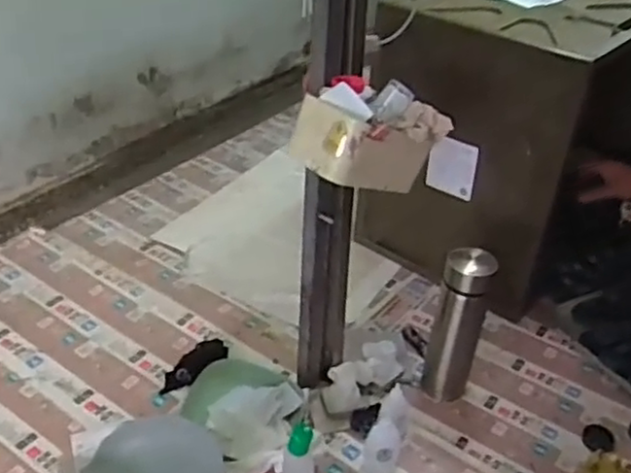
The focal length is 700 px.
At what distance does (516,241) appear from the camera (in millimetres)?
1119

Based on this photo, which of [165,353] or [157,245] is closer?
[165,353]

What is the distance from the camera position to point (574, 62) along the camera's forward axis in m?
0.904

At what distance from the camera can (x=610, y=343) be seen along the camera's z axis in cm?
111.8

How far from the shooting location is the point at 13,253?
1245 mm

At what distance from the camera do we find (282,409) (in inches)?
36.27

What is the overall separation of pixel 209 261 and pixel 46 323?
0.932 feet

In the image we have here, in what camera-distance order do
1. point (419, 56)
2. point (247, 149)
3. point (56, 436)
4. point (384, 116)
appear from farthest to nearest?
point (247, 149) > point (419, 56) > point (56, 436) > point (384, 116)

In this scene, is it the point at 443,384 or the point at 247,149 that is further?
the point at 247,149

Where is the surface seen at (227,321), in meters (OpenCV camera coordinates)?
(-0.139, 0.136, 1.111)

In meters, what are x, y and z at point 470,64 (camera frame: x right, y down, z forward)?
(0.235, -0.260, 1.075)

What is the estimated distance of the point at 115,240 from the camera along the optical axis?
129.2 centimetres

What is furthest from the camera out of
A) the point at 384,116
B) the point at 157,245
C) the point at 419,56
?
the point at 157,245

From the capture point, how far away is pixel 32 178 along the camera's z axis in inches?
108.82

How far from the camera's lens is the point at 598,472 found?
0.847 meters

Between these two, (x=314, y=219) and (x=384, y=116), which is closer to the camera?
(x=384, y=116)

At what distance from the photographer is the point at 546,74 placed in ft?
3.092

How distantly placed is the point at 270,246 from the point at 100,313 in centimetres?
30.5

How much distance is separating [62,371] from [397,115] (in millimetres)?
635

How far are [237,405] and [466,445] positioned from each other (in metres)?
0.310

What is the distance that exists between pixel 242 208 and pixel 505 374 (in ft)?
1.941

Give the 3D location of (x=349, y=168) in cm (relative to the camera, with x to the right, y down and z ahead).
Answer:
(3.2, -6.4, 66.9)

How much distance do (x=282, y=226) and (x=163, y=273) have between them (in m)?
0.228
